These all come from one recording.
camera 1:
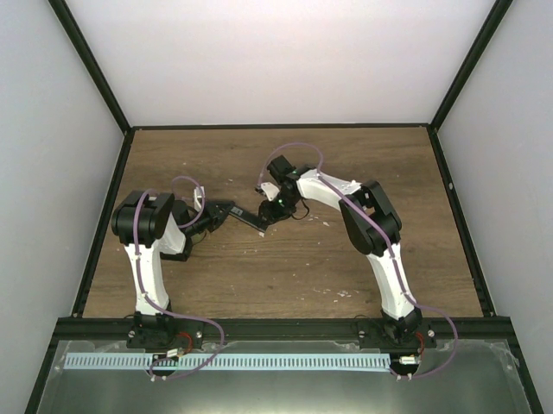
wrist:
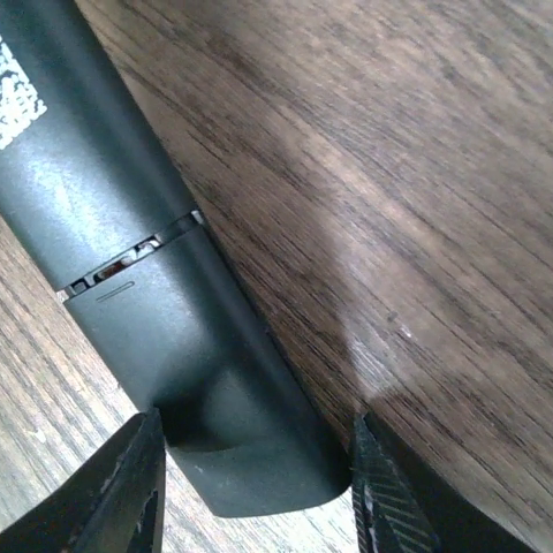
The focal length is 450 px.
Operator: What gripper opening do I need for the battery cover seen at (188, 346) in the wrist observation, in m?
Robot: 0.029 metres
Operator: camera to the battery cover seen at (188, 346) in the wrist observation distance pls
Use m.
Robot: 0.084 metres
